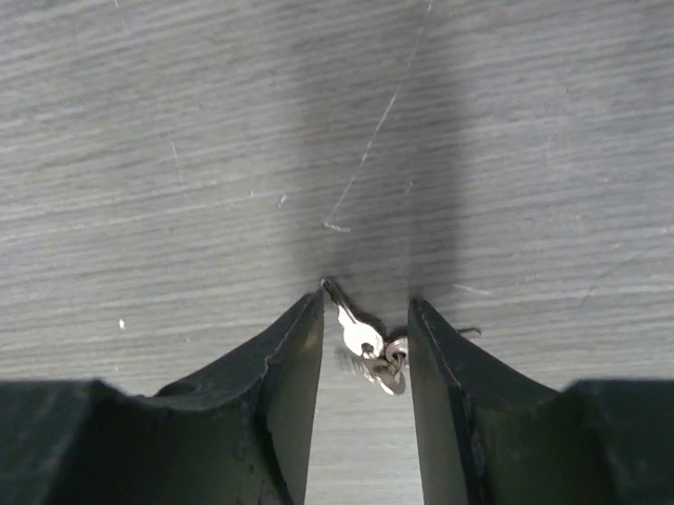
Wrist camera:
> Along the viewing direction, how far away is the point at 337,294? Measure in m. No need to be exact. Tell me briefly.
Roughly 0.15 m from the viewpoint.
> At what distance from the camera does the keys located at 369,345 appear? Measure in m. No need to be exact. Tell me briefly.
0.16 m, roughly.
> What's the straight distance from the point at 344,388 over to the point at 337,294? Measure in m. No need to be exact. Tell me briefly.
~0.04 m
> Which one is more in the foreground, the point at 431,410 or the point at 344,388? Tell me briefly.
It looks like the point at 431,410 is nearer.
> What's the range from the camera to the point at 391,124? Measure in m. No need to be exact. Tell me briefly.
0.13 m, roughly.
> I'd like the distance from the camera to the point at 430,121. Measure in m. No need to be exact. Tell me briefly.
It's 0.12 m away.
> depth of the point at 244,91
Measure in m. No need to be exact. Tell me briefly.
Its depth is about 0.13 m.
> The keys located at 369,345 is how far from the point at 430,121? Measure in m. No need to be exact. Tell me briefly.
0.08 m or so.
